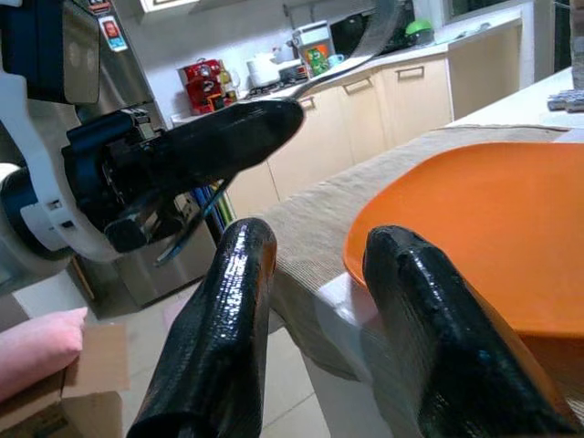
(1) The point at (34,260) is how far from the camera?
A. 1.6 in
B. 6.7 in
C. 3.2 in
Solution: B.
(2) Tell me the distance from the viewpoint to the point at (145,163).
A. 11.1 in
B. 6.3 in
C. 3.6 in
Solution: B.
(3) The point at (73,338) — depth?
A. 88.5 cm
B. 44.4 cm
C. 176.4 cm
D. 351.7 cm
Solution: A.
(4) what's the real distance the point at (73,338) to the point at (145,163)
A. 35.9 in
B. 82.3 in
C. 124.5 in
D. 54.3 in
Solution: A.
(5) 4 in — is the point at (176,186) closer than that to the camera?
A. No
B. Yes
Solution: A.
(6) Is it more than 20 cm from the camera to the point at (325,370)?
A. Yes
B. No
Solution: A.
